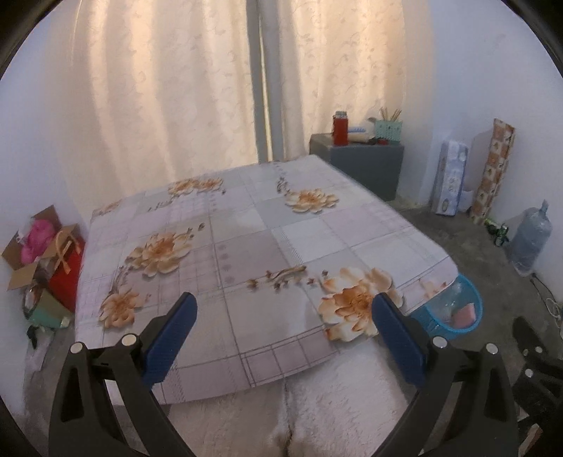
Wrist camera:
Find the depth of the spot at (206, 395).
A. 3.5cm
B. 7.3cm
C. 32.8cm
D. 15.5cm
D
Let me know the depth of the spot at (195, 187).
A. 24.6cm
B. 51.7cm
B
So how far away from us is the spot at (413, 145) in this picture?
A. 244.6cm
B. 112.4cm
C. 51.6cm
B
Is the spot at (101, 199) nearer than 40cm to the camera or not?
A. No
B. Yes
A
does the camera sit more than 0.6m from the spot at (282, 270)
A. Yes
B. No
B
